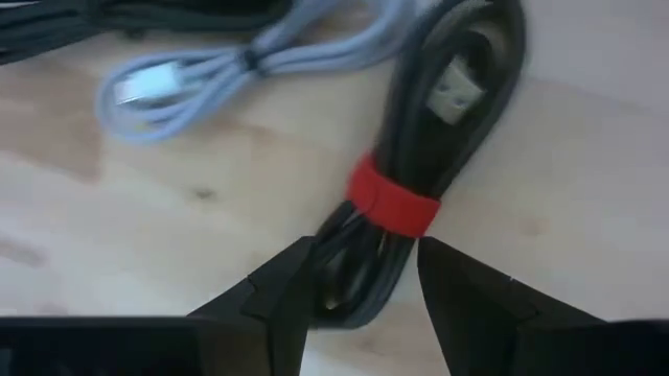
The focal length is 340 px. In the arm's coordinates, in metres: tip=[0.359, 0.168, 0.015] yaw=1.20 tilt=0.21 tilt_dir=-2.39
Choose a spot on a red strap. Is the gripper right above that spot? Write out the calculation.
Red strap: pixel (365, 193)
Where the gripper would land: (370, 239)
Offset right in the picture ≈ -0.002 m
Offset up in the picture ≈ 0.016 m
Picture right, in the arm's axes = (cos(yaw), sin(yaw)) = (cos(1.20), sin(1.20)) = (0.362, 0.932)
Picture up, in the arm's axes = (-sin(yaw), cos(yaw)) = (-0.932, 0.362)
Move = offset right × picture right + offset up × picture up = -0.002 × (0.362, 0.932) + 0.016 × (-0.932, 0.362) = (-0.016, 0.004) m
Target = tip + move = (0.359, 0.168) + (-0.016, 0.004) = (0.343, 0.172) m
Length of the move = √((-0.016)² + 0.004²) = 0.016 m
Lined up (within 0.02 m)? 0.016 < 0.02, so yes
